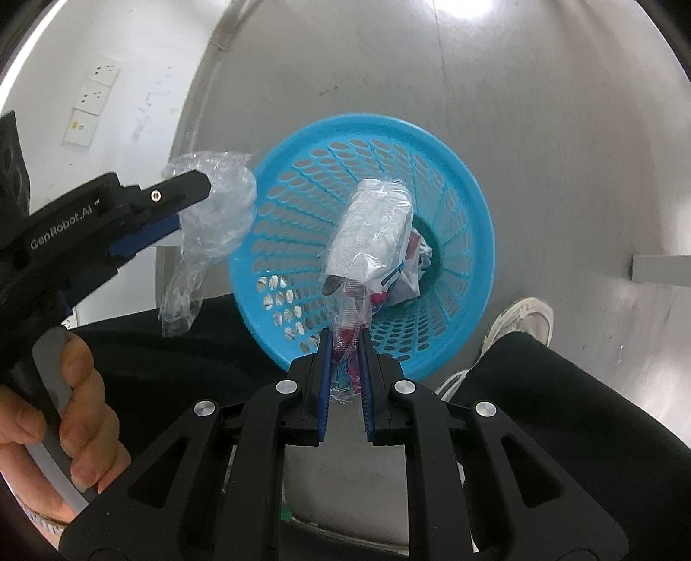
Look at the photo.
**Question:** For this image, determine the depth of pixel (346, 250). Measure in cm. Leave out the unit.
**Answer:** 13.5

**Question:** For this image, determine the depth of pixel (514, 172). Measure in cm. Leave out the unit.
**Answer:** 36.9

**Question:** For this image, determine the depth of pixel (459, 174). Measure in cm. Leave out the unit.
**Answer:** 19.0

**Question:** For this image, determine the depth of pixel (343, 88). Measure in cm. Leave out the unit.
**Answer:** 47.0

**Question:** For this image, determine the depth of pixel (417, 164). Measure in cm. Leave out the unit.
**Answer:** 23.8

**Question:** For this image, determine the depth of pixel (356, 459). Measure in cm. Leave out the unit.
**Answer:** 48.6

